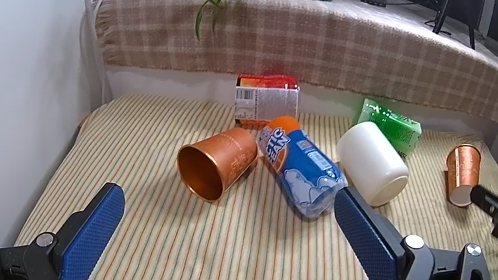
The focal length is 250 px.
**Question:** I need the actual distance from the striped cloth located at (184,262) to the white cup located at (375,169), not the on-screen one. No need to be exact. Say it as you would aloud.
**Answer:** two hundred thirty-nine millimetres

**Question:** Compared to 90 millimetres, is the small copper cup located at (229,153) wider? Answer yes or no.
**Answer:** no

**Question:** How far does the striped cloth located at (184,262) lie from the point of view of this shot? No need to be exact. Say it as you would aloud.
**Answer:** two hundred twenty-eight millimetres

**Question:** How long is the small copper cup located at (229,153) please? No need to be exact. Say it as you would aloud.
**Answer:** one hundred one millimetres

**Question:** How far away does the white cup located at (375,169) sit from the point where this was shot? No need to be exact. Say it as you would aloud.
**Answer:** two hundred fifty-nine millimetres

